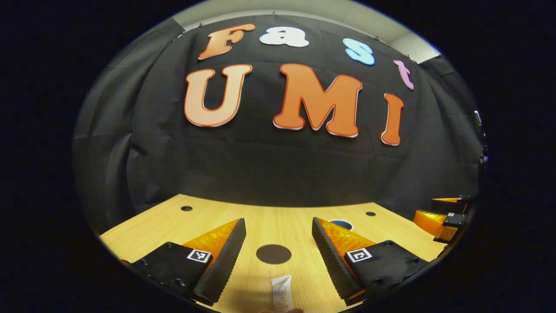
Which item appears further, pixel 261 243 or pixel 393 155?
pixel 393 155

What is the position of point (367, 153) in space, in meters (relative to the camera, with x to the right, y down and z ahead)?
(0.430, -0.036, 0.572)

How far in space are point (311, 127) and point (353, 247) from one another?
20.52 inches

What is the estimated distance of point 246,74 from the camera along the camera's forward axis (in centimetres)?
45.6

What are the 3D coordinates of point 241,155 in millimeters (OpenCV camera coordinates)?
(-150, -20, 553)

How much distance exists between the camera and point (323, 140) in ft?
1.849

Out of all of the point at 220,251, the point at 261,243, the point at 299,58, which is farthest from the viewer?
the point at 299,58

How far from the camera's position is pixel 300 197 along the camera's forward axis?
0.623m

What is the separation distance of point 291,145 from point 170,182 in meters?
0.626

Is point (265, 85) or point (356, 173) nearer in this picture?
point (265, 85)

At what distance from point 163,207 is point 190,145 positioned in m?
0.327

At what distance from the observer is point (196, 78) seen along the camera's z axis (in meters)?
0.441

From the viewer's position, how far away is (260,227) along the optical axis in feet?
1.338

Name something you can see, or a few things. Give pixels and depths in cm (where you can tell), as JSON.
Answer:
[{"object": "toothpaste", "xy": [281, 294]}, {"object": "dark round coaster", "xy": [273, 254], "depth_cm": 27.7}, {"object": "cup", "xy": [341, 224]}, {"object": "wooden desktop", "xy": [173, 226], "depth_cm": 30.1}]

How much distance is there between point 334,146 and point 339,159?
77 mm

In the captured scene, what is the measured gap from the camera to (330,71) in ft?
1.520

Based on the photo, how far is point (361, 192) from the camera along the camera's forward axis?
638mm

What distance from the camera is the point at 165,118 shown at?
45.5 centimetres
